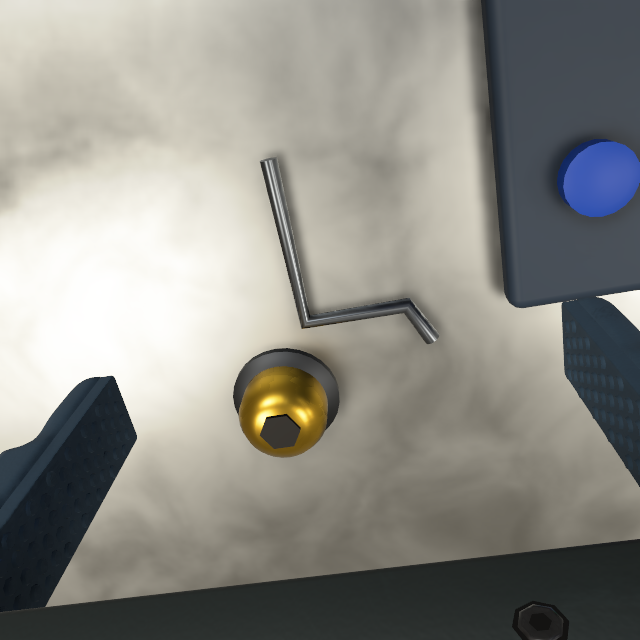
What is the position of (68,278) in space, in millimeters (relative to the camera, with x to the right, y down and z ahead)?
(-124, -20, 298)

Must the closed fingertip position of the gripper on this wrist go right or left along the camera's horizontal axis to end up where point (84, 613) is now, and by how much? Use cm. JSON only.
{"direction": "left", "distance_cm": 2.9}

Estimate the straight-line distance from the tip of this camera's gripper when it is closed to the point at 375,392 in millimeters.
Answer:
169

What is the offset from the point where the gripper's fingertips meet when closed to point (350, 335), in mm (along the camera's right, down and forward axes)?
(12, -6, 152)

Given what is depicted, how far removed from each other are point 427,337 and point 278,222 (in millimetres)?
91

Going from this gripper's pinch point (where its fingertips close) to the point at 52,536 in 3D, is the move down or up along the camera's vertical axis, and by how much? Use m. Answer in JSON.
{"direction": "down", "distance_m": 0.028}

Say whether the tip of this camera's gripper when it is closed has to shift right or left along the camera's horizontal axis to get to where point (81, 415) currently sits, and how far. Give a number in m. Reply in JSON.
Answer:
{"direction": "left", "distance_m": 0.058}

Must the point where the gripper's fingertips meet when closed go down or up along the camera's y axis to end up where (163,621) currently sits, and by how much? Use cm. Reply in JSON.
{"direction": "down", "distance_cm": 1.8}

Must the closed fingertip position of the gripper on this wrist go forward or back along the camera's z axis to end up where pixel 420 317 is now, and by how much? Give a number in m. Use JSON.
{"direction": "forward", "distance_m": 0.139}

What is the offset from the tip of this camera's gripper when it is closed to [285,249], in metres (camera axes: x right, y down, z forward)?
(-0.020, -0.046, 0.127)

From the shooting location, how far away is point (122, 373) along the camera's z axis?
319mm

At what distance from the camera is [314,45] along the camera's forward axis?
0.823 feet

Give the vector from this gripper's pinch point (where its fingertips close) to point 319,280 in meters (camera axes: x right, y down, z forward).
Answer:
(-0.004, -0.033, 0.141)

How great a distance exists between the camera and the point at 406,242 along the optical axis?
28.3 cm

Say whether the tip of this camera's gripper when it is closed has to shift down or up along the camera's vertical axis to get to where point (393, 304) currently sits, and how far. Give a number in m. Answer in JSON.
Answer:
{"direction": "up", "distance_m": 0.021}

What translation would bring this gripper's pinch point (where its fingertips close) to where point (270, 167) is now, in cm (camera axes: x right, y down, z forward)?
(-2.5, -8.0, 11.2)

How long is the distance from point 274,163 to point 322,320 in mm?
77

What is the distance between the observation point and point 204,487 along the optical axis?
0.348 m

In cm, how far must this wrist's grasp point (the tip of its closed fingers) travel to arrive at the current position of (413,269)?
14.7
